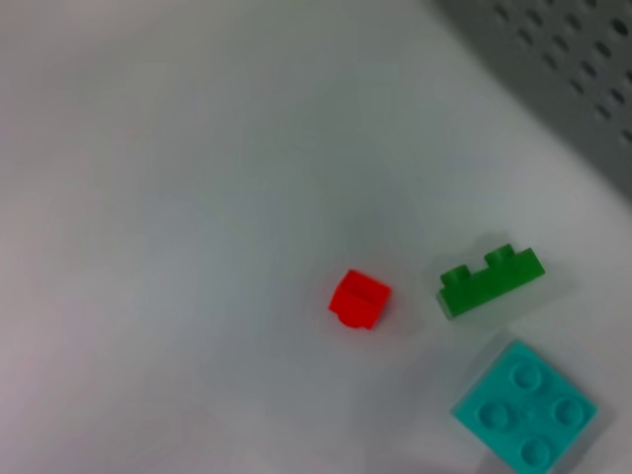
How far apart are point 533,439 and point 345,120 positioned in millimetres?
125

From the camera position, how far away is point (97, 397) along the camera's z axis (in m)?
0.208

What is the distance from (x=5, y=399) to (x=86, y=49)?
13.3 cm

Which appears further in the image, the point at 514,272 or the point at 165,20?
the point at 165,20

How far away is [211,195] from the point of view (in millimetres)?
219

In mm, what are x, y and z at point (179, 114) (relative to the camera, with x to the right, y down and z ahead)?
(-54, -47, 226)

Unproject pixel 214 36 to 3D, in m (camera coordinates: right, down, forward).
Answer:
(-0.041, -0.078, 0.231)

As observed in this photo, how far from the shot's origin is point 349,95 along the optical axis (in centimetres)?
22.2

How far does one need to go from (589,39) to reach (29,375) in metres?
0.203

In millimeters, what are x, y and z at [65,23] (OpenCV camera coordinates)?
(-101, -85, 237)

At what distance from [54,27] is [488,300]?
0.636ft

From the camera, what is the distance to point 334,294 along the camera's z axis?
19.7cm

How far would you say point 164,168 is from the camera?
22.3 cm

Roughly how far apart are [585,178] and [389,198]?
0.222 feet

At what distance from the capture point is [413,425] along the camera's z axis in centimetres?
20.0

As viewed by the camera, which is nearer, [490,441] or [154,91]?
[490,441]

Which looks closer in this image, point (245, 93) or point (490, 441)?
point (490, 441)

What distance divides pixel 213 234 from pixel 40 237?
0.064 m

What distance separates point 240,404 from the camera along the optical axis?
0.204 meters

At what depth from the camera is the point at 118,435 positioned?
20.5 centimetres

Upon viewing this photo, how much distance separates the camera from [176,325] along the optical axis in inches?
8.32
